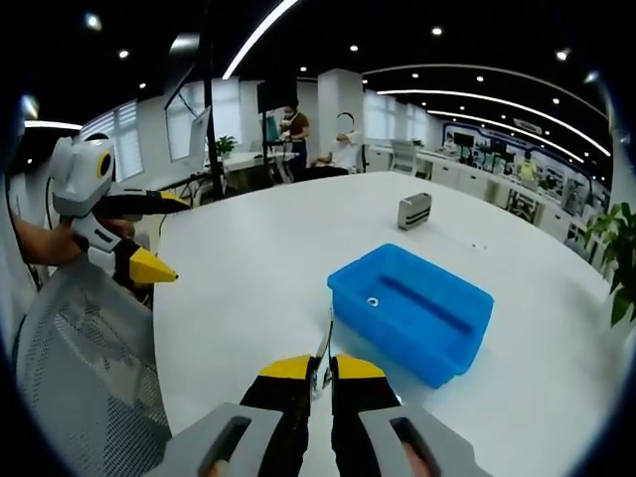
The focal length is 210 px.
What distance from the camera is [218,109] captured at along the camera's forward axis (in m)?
3.31

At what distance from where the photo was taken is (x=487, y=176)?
1.78 metres

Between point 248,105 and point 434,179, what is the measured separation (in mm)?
4048

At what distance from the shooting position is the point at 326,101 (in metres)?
3.76

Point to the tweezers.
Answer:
(325,343)

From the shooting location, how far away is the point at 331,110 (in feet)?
12.37

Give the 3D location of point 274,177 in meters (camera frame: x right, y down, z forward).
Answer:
(-0.552, -0.930, 2.404)

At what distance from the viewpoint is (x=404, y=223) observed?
42.9 cm

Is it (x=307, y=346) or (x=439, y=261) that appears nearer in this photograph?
(x=307, y=346)

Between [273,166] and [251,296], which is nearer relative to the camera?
[251,296]

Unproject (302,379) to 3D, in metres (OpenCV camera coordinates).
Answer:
(-0.007, 0.052, 0.076)

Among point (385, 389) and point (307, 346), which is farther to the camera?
point (307, 346)

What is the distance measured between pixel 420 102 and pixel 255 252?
7080 millimetres

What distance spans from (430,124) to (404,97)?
3.954 feet

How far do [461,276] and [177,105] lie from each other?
16.483 feet

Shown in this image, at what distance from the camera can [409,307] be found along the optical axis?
248mm

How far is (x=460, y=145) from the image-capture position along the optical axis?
12.822ft

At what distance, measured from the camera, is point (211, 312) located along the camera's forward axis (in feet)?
0.80
